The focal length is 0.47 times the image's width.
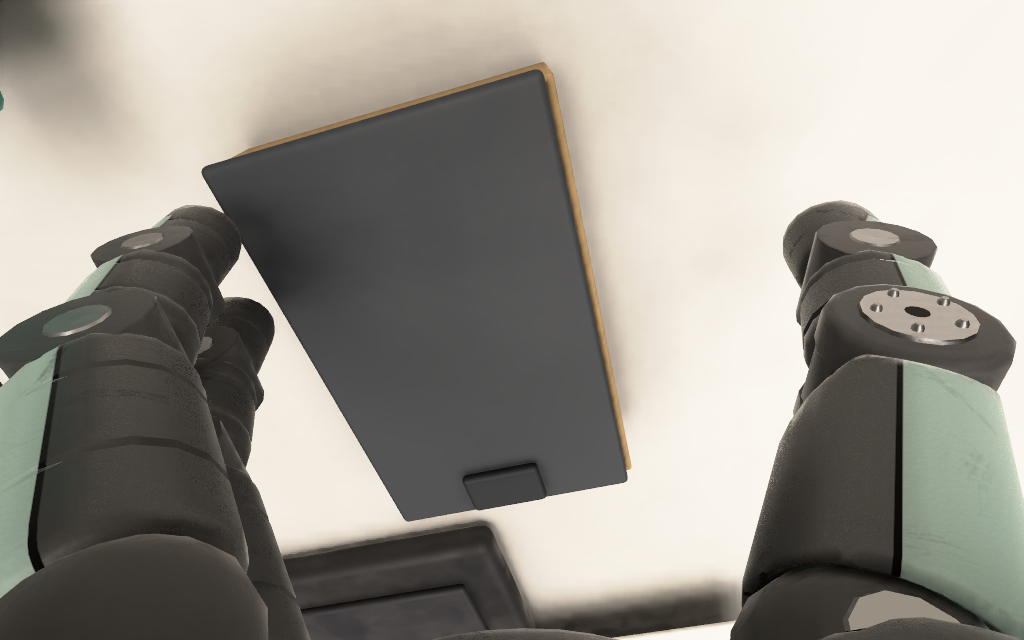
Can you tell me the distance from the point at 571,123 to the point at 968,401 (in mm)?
155

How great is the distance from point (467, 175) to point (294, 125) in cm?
8.0

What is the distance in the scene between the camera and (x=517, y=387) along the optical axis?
0.21 m

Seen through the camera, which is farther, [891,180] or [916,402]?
[891,180]

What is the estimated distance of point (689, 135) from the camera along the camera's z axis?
19.5 centimetres

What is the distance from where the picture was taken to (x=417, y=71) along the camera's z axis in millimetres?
183

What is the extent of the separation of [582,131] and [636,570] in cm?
29.4

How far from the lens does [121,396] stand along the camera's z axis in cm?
6.5

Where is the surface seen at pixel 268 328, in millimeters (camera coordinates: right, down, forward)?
(-77, 3, 159)

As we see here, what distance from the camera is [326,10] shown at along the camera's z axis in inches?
6.79

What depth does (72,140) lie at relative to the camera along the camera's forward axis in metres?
0.19

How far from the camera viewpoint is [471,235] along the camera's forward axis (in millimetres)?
172

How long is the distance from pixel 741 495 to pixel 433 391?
0.21 metres

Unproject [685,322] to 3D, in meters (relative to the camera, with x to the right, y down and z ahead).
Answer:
(0.083, 0.001, 0.240)

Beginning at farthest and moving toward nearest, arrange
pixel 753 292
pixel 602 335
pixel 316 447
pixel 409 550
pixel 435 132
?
pixel 409 550
pixel 316 447
pixel 753 292
pixel 602 335
pixel 435 132

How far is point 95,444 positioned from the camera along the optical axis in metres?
0.06

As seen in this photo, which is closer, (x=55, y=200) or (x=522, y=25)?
(x=522, y=25)

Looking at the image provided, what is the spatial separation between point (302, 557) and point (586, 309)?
0.27 m

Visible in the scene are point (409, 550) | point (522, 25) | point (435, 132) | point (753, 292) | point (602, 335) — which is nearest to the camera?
point (435, 132)

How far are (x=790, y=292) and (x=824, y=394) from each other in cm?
17.5

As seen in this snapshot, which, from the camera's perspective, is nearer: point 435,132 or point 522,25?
point 435,132

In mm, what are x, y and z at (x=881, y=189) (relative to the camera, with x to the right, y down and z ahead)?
(152, -54, 207)

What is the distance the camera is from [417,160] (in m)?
0.16
